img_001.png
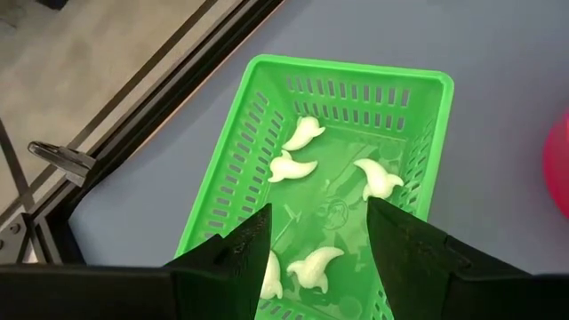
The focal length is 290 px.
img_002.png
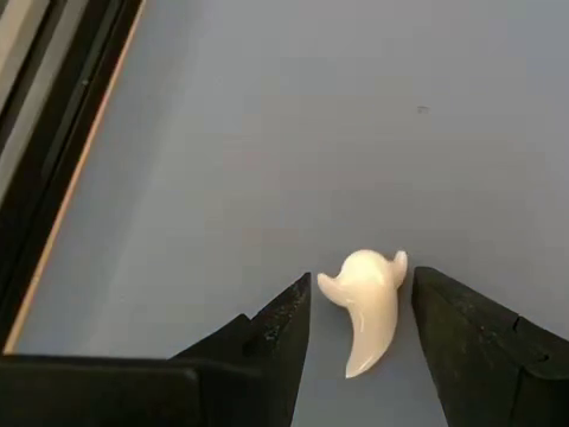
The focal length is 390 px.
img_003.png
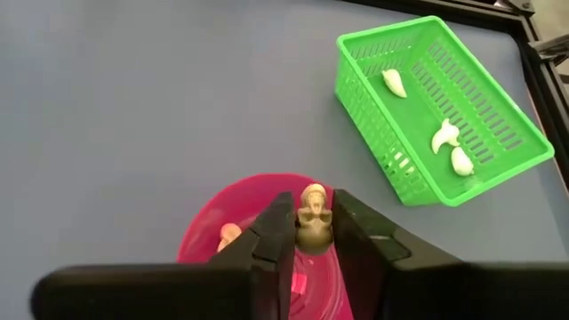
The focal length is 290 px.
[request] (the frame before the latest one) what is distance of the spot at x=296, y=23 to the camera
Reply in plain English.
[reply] The camera sees the spot at x=296, y=23 at a depth of 5.1 inches.
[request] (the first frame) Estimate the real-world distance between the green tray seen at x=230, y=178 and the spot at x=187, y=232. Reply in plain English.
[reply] Taking depth into account, the green tray seen at x=230, y=178 and the spot at x=187, y=232 are 1.6 inches apart.
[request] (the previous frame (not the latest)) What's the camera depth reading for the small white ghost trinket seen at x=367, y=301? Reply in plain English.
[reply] The range from the camera to the small white ghost trinket seen at x=367, y=301 is 3.8 inches.
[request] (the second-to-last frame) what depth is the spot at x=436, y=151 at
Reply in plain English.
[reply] As far as I can tell, the spot at x=436, y=151 is 4.4 inches from the camera.
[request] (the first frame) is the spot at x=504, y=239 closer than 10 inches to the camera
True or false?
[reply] true
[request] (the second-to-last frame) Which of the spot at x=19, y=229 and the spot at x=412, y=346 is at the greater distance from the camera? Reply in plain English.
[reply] Out of the spot at x=19, y=229 and the spot at x=412, y=346, the one further from the camera is the spot at x=19, y=229.
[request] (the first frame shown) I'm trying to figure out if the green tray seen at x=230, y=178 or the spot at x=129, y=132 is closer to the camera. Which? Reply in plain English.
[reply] Of the green tray seen at x=230, y=178 and the spot at x=129, y=132, the lower depth value goes to the green tray seen at x=230, y=178.
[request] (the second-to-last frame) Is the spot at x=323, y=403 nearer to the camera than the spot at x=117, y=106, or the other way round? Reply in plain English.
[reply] The nearer to the camera, of the spot at x=117, y=106 and the spot at x=323, y=403, is the spot at x=323, y=403.
